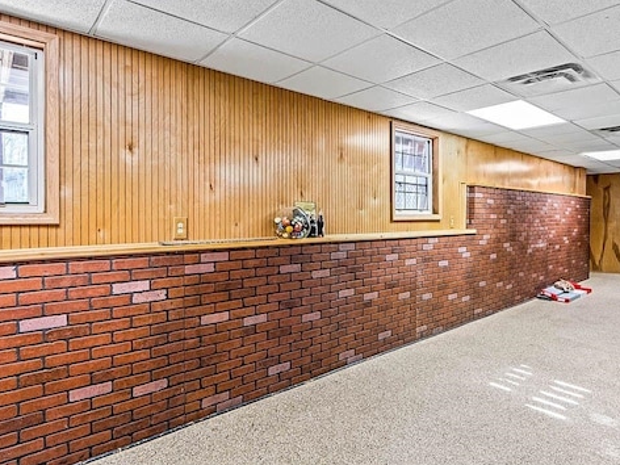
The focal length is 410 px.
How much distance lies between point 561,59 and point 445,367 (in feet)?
9.22

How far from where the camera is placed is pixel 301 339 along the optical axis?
12.0 ft

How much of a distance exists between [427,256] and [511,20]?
9.70 feet

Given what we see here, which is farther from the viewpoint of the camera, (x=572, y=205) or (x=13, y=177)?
(x=572, y=205)

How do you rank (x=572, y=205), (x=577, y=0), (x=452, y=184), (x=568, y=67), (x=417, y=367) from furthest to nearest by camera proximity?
(x=572, y=205), (x=452, y=184), (x=417, y=367), (x=568, y=67), (x=577, y=0)

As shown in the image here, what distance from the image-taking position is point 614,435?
8.62ft

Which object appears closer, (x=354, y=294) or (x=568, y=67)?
(x=568, y=67)

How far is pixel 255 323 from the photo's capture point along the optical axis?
10.9ft

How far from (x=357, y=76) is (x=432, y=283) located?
8.91 ft

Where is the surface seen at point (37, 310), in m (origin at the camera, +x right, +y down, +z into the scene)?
(-1.54, 0.45, 2.41)

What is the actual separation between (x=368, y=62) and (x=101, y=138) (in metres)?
1.96

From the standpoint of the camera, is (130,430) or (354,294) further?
(354,294)

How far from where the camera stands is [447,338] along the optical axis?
4840 mm

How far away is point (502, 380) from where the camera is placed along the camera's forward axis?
356cm

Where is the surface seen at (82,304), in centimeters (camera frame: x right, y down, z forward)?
(-137, 43, 255)

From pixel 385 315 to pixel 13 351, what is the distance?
320 centimetres

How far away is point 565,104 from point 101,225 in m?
4.30

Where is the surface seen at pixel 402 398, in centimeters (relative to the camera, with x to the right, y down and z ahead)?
(75, 134, 324)

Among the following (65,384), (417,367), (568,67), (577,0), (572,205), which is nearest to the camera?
(577,0)

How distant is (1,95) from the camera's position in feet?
8.39

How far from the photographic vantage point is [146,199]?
9.79 ft

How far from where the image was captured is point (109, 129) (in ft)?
9.26

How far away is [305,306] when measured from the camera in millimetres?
3665
